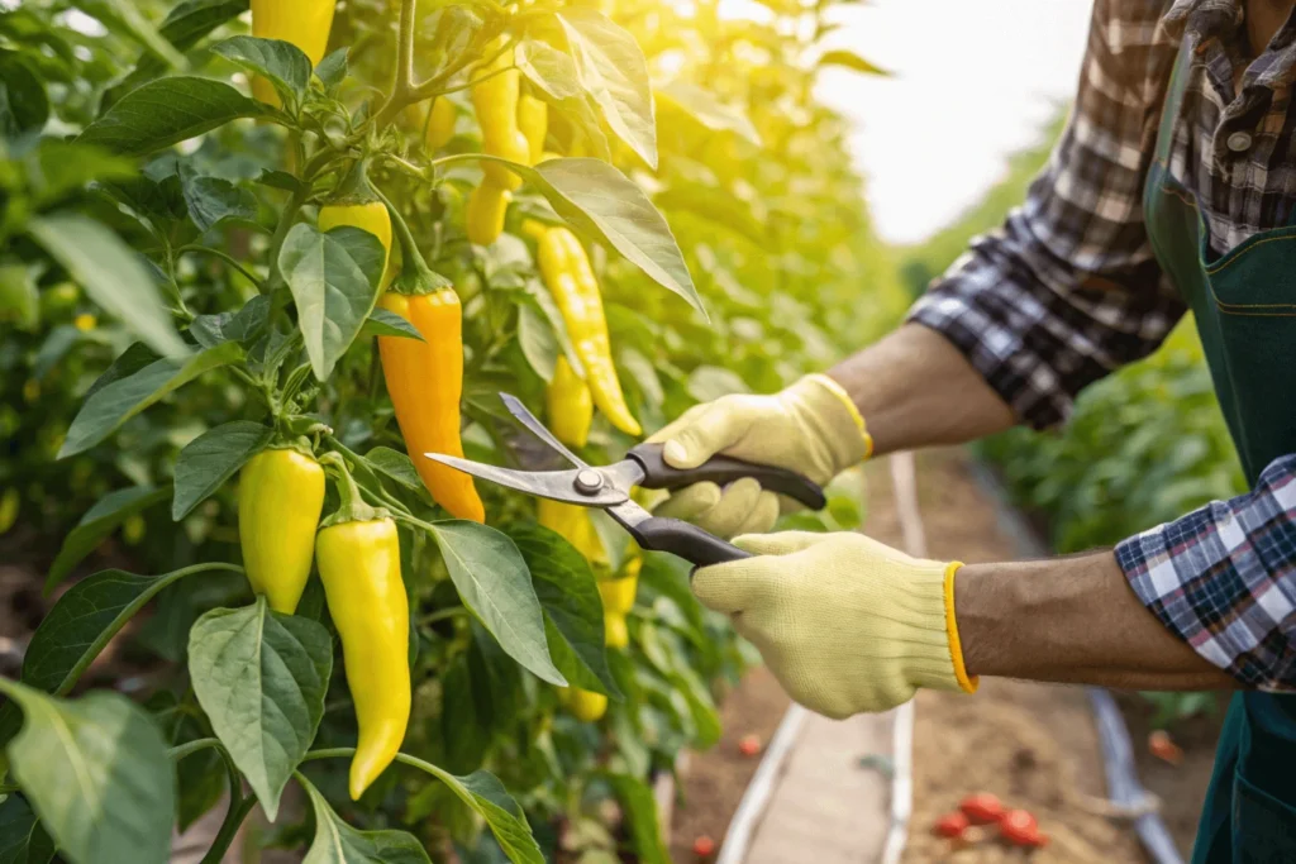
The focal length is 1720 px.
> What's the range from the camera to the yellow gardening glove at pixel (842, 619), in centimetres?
86.3
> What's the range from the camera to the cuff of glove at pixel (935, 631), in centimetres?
85.3
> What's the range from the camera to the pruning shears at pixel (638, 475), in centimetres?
93.9
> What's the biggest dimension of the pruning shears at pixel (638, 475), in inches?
8.1
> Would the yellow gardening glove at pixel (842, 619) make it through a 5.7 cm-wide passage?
No.
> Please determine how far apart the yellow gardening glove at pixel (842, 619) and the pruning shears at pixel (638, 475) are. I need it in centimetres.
14.6
